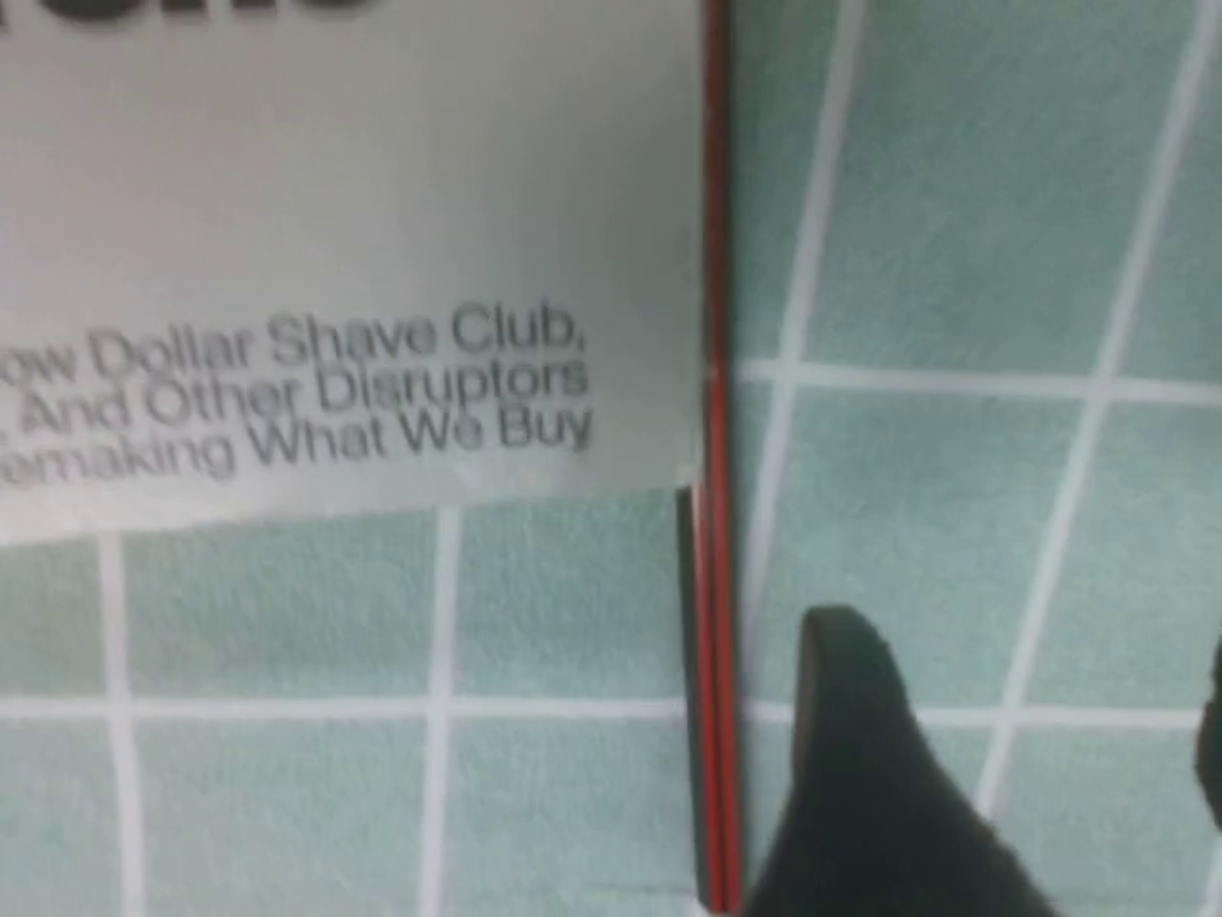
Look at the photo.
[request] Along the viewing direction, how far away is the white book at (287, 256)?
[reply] 10.3 centimetres, roughly.
